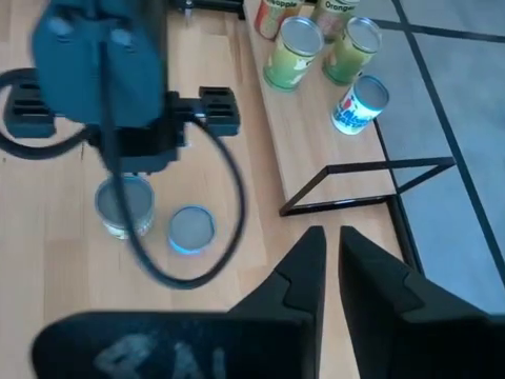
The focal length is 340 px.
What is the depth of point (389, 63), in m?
2.058
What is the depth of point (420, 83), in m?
2.083
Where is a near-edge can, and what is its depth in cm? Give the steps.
Position in the image: (354, 48)
Endpoints: (336, 40), (368, 62)
Span in pixels = √((368 - 336)² + (62 - 40)²) = 39 px
Physical span ≈ 6.5 cm
Distance = focal length × physical span / span in pixels = 340 × 6.5 / 39 = 56.7 cm
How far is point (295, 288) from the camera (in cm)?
6.6
